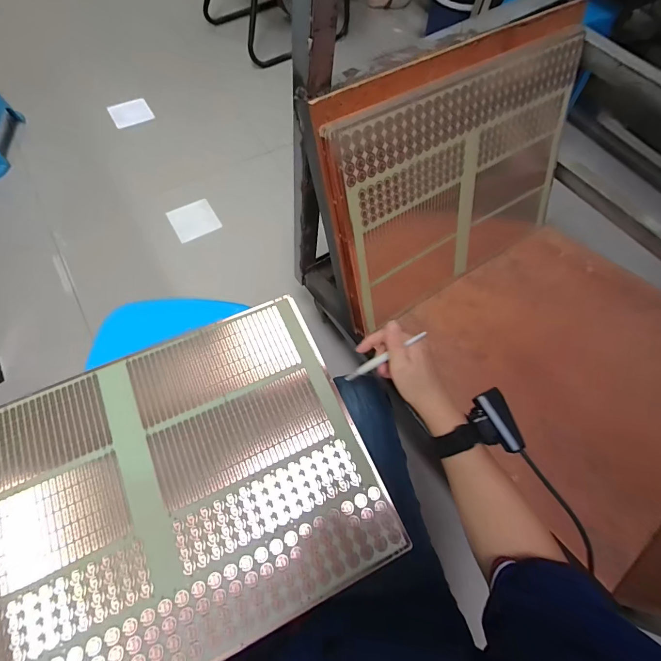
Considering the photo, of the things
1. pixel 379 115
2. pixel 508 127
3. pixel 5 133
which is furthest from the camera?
pixel 5 133

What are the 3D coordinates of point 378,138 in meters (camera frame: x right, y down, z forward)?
(0.072, -0.285, 0.522)

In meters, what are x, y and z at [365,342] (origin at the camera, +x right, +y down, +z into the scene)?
(0.045, 0.016, 0.454)

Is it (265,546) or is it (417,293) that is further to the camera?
(417,293)

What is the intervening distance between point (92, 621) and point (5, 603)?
10.4 centimetres

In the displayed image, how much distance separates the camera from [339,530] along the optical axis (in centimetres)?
45.4

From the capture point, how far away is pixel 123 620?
40.7 cm

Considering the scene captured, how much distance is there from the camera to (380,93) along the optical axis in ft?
1.67

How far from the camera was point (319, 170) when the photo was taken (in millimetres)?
547

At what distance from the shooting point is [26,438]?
494 millimetres

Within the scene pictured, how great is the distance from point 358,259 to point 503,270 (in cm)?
46.5

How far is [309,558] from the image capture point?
44.2 centimetres

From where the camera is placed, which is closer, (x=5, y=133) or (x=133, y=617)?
(x=133, y=617)

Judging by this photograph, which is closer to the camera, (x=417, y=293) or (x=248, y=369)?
(x=248, y=369)

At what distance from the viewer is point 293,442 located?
49.6cm

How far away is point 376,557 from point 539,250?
825mm

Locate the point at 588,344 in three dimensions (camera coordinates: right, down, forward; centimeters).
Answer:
(61.4, 3.3, 83.8)

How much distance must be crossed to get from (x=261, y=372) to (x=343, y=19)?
1.87 meters

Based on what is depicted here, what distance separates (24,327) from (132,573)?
36.60 inches

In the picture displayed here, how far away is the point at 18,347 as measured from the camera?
3.309 feet

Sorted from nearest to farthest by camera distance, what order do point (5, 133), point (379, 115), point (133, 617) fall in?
point (133, 617), point (379, 115), point (5, 133)

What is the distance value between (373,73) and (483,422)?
0.51 meters

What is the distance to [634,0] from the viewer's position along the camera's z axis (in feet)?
4.45
